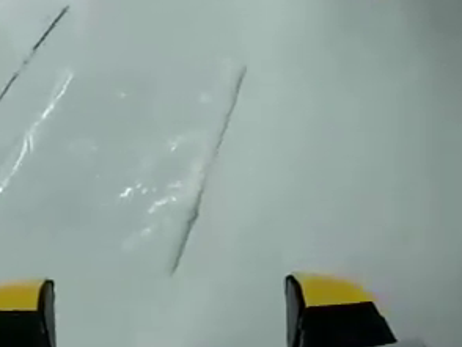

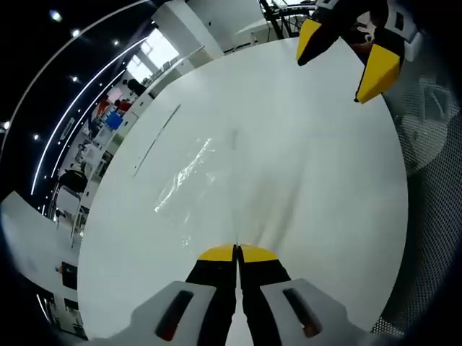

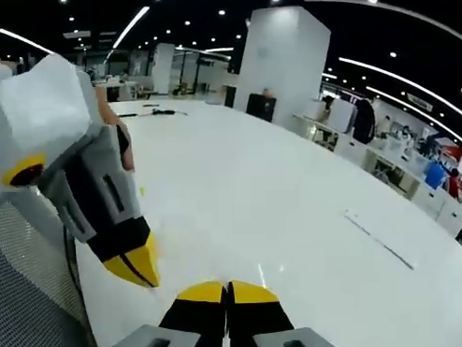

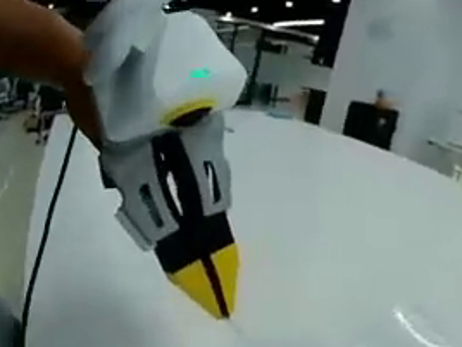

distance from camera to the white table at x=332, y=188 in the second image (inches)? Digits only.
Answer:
5.8
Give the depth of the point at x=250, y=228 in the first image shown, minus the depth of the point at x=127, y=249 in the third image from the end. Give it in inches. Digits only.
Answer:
-2.6
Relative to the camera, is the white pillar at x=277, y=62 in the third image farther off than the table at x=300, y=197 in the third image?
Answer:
Yes
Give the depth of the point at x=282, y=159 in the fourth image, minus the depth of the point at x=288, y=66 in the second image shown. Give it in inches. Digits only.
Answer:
23.2
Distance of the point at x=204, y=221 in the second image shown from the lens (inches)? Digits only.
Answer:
8.1
